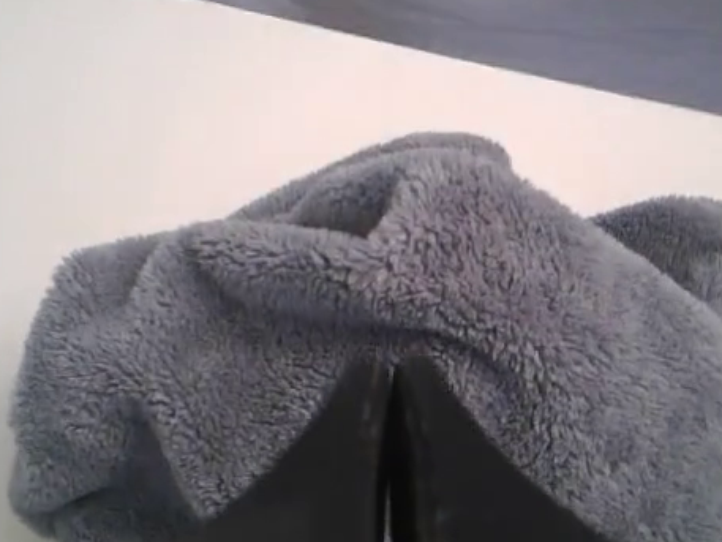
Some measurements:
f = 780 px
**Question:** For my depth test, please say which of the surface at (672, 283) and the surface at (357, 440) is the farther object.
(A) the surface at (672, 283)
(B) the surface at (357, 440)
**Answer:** A

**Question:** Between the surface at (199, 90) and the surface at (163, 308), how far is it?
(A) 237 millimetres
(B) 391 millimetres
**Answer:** A

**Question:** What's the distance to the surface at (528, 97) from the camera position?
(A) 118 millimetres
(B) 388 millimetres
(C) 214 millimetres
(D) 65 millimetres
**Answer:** B

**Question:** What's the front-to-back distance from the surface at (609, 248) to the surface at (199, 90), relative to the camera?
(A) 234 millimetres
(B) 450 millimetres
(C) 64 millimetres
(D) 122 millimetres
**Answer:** A

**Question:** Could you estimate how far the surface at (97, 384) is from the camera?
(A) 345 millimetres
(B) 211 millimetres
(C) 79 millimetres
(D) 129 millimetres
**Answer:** B

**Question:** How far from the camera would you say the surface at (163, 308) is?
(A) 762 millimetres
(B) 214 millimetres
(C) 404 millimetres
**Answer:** B

